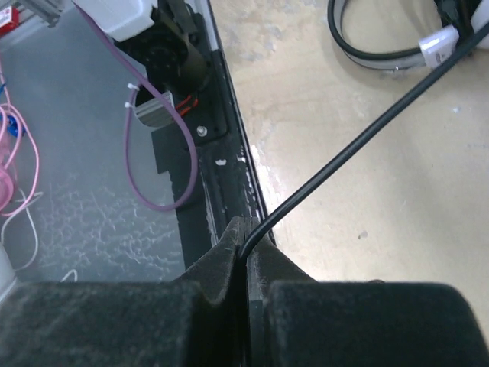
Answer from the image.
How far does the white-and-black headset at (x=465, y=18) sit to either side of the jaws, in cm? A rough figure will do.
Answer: 19 right
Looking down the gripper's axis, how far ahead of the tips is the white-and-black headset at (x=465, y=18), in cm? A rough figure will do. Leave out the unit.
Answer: 21
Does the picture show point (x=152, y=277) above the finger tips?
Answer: no
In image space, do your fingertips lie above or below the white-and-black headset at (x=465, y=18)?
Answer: below
